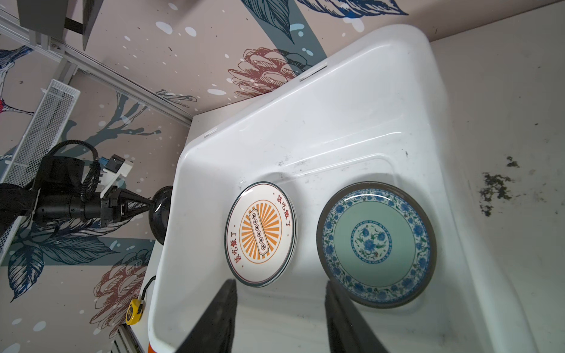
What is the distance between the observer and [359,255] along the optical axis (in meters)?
0.288

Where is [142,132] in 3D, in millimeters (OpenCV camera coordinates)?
(-507, -149, 724)

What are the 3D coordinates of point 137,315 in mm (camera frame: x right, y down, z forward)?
(-436, 393, 614)

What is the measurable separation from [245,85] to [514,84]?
51.0cm

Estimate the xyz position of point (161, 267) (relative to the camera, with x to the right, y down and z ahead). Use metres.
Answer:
(-0.204, 0.144, 0.343)

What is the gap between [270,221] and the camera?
0.387 metres

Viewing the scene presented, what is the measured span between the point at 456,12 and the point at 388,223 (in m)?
0.295

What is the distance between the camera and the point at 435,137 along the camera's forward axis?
0.150 meters

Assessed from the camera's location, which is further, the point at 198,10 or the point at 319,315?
the point at 198,10

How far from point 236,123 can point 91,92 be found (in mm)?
618

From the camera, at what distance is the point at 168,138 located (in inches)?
31.26

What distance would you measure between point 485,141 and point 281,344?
34.9 cm

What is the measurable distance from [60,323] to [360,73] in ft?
3.149

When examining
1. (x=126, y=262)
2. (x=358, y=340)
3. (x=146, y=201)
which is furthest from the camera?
(x=126, y=262)

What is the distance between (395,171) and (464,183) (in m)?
0.159

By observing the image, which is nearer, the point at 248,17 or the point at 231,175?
the point at 248,17

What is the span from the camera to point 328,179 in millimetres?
356

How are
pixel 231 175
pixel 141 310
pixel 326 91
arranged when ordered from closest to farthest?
pixel 326 91
pixel 231 175
pixel 141 310

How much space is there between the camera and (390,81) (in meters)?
0.229

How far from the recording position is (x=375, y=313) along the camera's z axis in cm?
26.3

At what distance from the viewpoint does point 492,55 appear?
0.261 meters

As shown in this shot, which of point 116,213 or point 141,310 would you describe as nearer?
point 116,213

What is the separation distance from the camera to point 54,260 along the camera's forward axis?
0.574 metres
